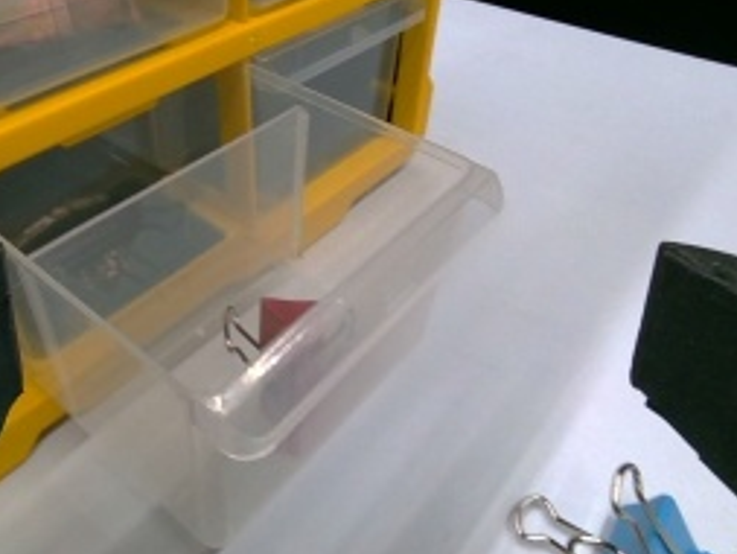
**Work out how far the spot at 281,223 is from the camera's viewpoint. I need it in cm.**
24.9

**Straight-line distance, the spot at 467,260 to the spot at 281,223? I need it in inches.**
4.3

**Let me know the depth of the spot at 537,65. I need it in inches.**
19.7

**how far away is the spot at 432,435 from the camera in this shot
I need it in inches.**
9.6

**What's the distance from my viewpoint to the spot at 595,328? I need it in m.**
0.295

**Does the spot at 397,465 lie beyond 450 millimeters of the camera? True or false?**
False.

